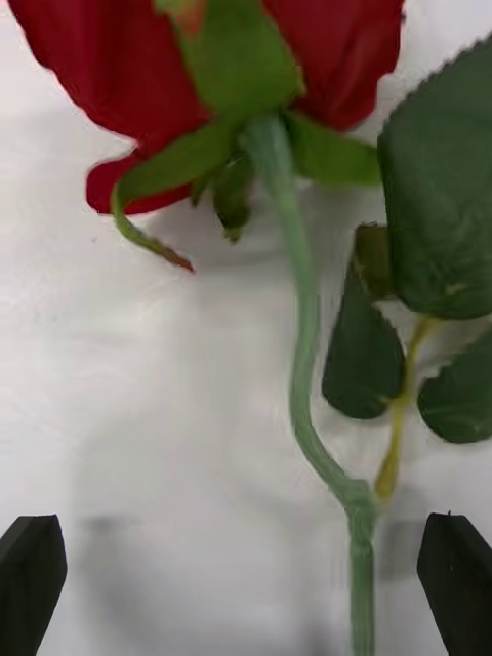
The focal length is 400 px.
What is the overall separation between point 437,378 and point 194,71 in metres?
0.079

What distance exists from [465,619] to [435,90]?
10.6 cm

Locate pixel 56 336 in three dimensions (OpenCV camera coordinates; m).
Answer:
(-0.055, 0.003, 0.118)

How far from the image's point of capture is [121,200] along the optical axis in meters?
0.079

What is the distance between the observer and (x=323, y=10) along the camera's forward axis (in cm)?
6.6

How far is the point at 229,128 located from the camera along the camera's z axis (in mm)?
75

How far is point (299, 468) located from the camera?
10.8 cm

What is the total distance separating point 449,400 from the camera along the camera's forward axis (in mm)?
90

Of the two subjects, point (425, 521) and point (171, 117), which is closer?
point (171, 117)

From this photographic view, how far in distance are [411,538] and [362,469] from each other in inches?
0.85

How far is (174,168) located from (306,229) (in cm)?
4.3

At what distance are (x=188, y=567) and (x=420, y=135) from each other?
0.119 metres

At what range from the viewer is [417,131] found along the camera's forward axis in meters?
0.078

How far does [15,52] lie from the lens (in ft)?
0.412

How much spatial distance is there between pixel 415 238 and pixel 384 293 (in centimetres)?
1.7

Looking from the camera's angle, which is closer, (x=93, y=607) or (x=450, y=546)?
(x=450, y=546)

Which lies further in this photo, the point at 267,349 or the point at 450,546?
the point at 267,349

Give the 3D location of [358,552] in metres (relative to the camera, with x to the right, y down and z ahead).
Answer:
(0.028, 0.055, 0.098)

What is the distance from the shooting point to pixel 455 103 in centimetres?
7.6

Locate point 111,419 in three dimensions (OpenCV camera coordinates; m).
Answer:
(-0.038, 0.026, 0.114)

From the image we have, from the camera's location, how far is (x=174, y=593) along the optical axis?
0.109 m
